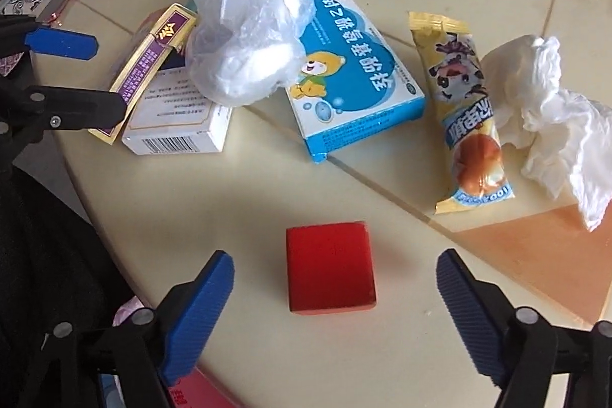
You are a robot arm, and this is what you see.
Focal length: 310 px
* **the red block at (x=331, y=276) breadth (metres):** 0.029
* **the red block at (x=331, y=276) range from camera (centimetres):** 10.0
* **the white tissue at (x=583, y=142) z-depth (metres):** 0.107
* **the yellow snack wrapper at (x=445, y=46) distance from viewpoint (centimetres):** 14.7
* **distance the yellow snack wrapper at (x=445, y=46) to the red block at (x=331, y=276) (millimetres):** 127
